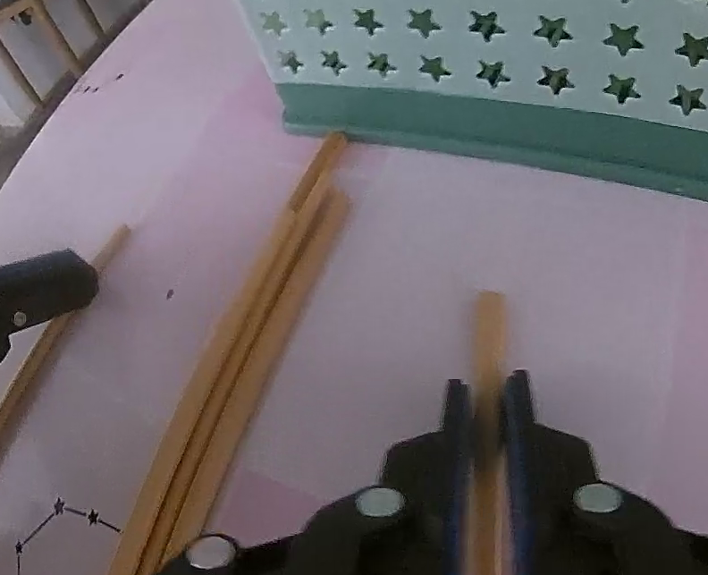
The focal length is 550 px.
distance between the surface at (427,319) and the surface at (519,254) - 3.1cm
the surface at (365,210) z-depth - 17.0cm
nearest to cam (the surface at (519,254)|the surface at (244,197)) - The surface at (519,254)
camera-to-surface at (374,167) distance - 17.9cm
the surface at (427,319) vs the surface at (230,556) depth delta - 7.4cm
